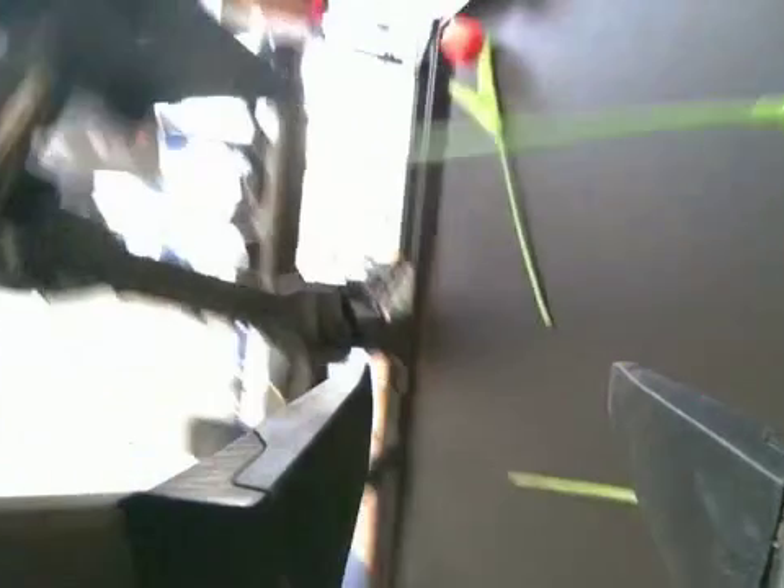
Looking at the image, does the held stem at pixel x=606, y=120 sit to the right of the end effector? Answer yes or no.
yes

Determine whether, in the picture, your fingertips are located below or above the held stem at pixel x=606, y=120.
below

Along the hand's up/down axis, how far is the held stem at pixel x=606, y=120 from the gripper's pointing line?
up: 40 millimetres

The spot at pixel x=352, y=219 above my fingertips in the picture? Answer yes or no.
yes

